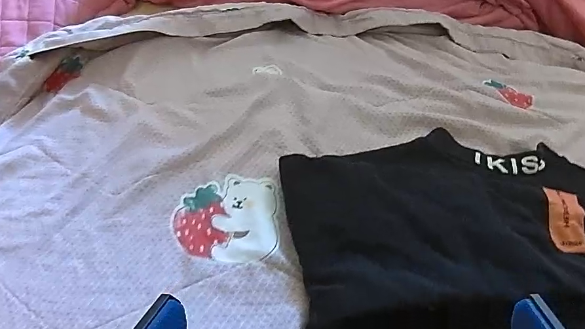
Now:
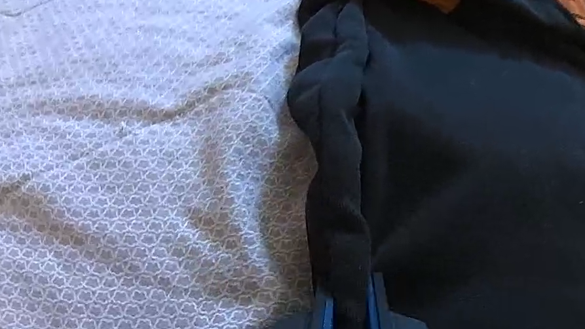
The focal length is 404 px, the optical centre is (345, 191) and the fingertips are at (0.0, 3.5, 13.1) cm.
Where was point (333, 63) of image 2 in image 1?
out of view
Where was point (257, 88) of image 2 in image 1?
out of view
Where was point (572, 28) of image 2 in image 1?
[557, 288]
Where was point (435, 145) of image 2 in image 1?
out of view
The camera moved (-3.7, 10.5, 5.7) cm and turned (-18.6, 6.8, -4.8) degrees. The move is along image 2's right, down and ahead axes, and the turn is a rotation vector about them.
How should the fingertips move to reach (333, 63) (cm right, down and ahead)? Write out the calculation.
In image 1: out of view, so can't triangulate
Depth ~ 14.5 cm
Right of the camera = (x - centre x) * depth / focal length = (333 - 345) * 14.5 / 404 = -0.4 cm
Down from the camera = (y - centre y) * depth / focal length = (63 - 191) * 14.5 / 404 = -4.6 cm
From the fingertips = (right, down, depth) - fingertips = (-0.4, -4.6, 14.5) - (0.0, 3.5, 13.1) = (-0.4, -8.1, 1.4) cm
Between the fingers? no
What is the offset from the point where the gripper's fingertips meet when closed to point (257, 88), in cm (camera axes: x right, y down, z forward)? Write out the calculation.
In image 1: out of view, so can't triangulate
Depth ~ 15.5 cm
Right of the camera ~ -3.5 cm
Down from the camera ~ -4.1 cm
From the fingertips = (right, down, depth) - fingertips = (-3.5, -4.1, 15.5) - (0.0, 3.5, 13.1) = (-3.5, -7.6, 2.4) cm
Between the fingers? no
